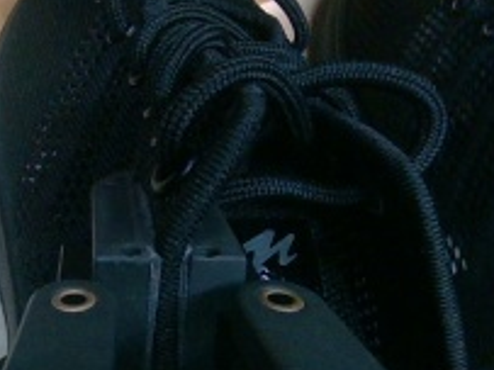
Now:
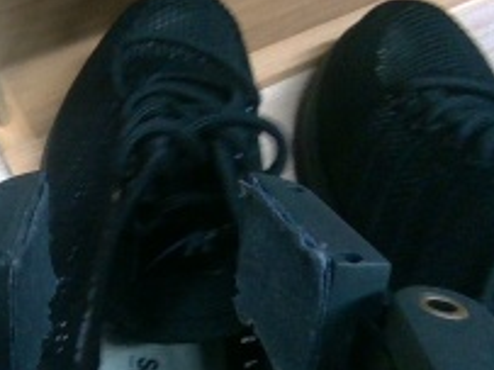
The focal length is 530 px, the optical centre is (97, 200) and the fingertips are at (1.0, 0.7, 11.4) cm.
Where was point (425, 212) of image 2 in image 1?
out of view
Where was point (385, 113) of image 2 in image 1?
[440, 18]
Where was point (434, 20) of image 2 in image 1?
out of view
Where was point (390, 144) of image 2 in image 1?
[452, 53]
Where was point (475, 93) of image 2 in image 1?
out of view
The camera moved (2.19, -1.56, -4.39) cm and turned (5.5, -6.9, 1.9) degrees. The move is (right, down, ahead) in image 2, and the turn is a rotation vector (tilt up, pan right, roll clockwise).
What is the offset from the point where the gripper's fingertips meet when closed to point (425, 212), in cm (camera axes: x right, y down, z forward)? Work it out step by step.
Same point in image 1: out of view, so can't triangulate
Depth: about 18.1 cm
Right of the camera = (x - centre x) * depth / focal length = (425 - 97) * 18.1 / 530 = 11.2 cm
Down from the camera = (y - centre y) * depth / focal length = (212 - 200) * 18.1 / 530 = 0.4 cm
From the fingertips = (right, down, depth) - fingertips = (11.2, 0.4, 18.1) - (1.0, 0.7, 11.4) = (10.2, -0.3, 6.7) cm
Is that point where the fingertips would close? no
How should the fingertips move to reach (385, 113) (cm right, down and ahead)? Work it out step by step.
Same point in image 1: (440, 18)
Lens distortion: small
With the camera's turn undone = (440, 18) rotated by (-5.5, 6.9, -1.9) degrees = (520, 47)
Disparity in x = 520 - 385 = 135 px
Pixels from centre = 520 - 97 = 423 px
Depth = (focal length * move right - pixels from centre * move ahead) / disparity = (530 * 2.19 - 423 * (-4.39)) / 135 = (1160.7 - (-1856.97)) / 135 = 3017.67 / 135 = 22.4 cm
Right of the camera = (x - centre x) * depth / focal length = (385 - 97) * 22.4 / 530 = 12.2 cm
Down from the camera = (y - centre y) * depth / focal length = (113 - 200) * 22.4 / 530 = -3.7 cm
From the fingertips = (right, down, depth) - fingertips = (12.2, -3.7, 22.4) - (1.0, 0.7, 11.4) = (11.2, -4.4, 11.0) cm
Is that point where the fingertips would close? no
